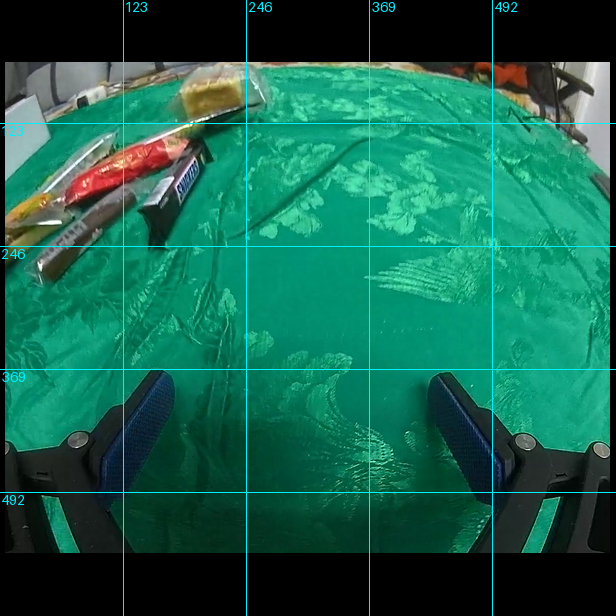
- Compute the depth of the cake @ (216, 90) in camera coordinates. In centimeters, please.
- ~27.0 cm
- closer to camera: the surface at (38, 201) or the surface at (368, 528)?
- the surface at (368, 528)
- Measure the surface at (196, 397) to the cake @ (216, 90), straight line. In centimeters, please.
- ~31.2 cm
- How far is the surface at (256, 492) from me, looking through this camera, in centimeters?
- ~9.8 cm
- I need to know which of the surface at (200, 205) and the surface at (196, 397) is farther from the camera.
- the surface at (200, 205)
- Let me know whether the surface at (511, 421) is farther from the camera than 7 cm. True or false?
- true
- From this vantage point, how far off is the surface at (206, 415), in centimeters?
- ~11.5 cm
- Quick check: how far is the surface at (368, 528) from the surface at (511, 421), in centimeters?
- ~7.4 cm
